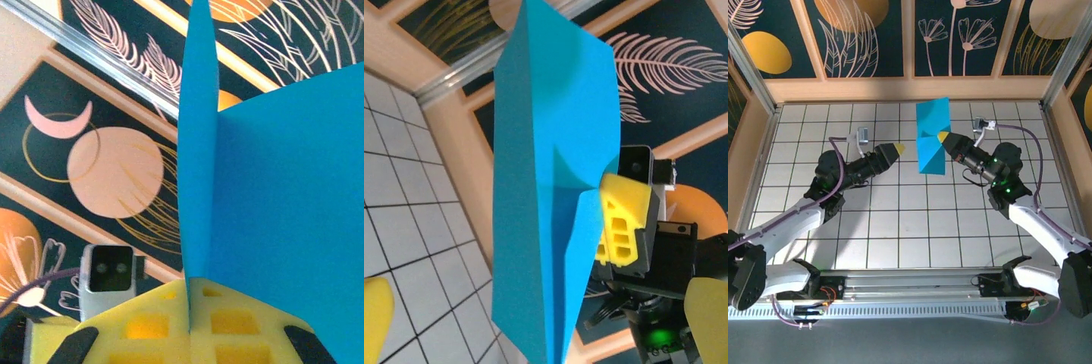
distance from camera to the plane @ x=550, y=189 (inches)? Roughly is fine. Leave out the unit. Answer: 6
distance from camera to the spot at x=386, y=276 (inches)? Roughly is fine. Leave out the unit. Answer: 16
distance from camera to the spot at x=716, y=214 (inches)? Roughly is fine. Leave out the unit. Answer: 26
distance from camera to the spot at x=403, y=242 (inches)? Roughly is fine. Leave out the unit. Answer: 19
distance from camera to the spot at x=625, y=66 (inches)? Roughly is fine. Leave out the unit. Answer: 28
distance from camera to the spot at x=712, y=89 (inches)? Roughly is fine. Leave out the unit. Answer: 27
